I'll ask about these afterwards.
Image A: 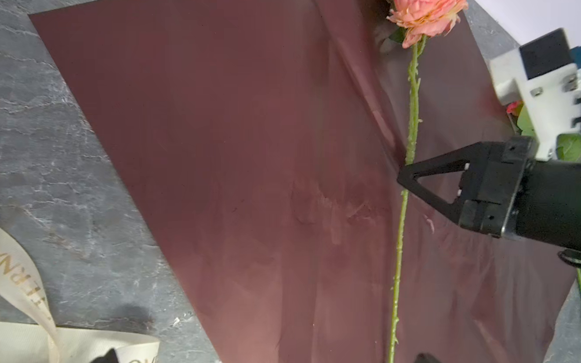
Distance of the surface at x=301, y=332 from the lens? 10 inches from the camera.
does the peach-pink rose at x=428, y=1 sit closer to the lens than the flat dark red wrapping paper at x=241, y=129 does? No
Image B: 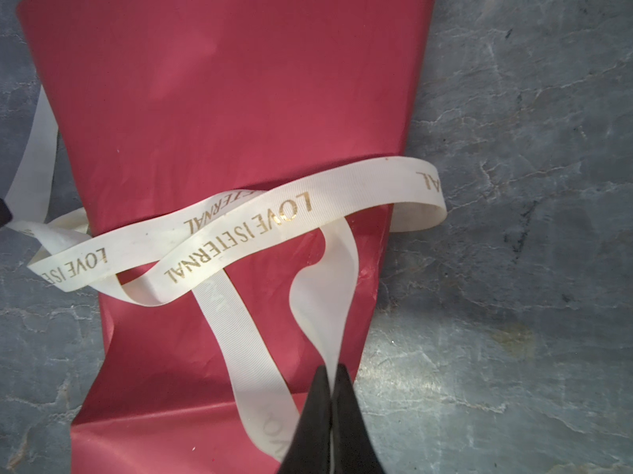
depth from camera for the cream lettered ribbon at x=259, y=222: Roughly 5 inches from the viewpoint.
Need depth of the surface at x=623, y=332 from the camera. Around 5 inches.
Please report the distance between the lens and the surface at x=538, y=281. Depth: 6 inches.
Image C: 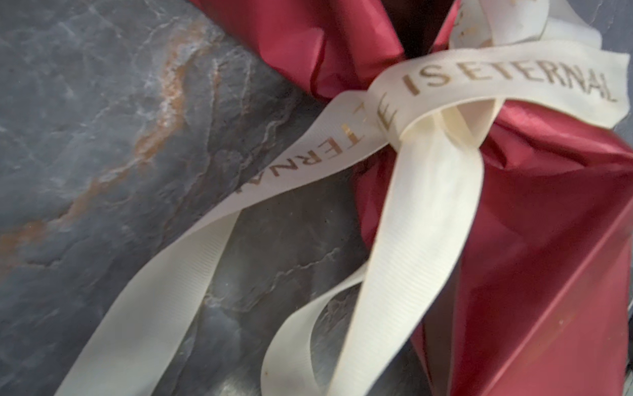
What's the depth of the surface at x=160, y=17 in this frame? Looks like 5 inches.
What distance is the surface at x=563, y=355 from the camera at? The depth is 5 inches.
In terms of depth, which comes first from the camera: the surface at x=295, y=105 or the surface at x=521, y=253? The surface at x=521, y=253 is nearer the lens.
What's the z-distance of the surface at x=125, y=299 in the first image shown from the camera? It's about 7 inches away.
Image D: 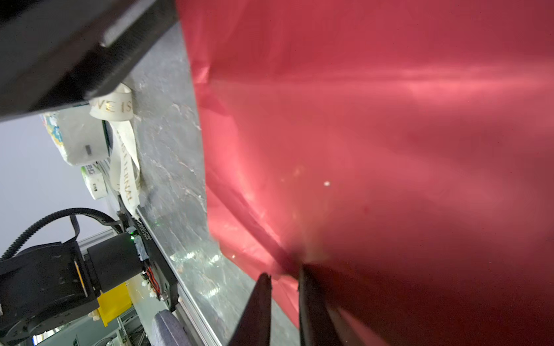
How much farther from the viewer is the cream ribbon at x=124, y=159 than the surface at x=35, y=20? About 9 inches further away.
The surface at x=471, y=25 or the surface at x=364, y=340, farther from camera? the surface at x=364, y=340
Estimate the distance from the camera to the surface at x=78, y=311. Close to 11 inches.
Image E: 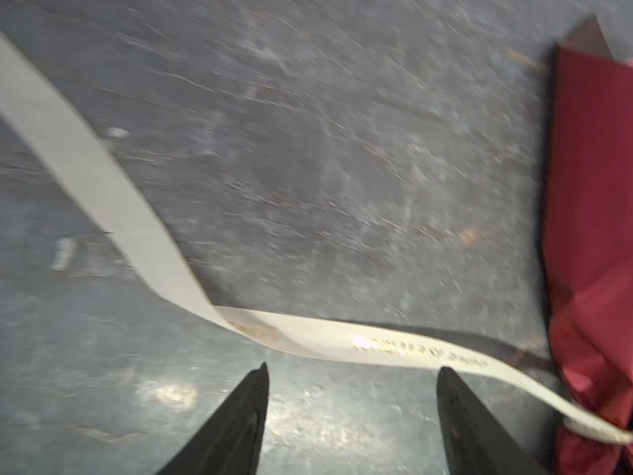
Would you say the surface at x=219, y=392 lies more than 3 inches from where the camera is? Yes
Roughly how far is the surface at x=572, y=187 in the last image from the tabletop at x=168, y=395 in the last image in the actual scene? 13 inches or so.
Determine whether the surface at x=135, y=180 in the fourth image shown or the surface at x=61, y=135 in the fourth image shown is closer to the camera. That would be the surface at x=135, y=180 in the fourth image shown.
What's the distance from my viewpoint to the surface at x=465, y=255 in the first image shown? Depth: 15 inches.
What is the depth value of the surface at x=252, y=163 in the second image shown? The depth is 6 inches.
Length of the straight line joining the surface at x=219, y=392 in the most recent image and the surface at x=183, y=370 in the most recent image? Roughly 1 inch.
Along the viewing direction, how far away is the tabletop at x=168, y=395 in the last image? Maybe 7 inches.
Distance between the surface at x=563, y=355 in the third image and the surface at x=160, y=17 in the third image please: Somewhere around 7 inches.
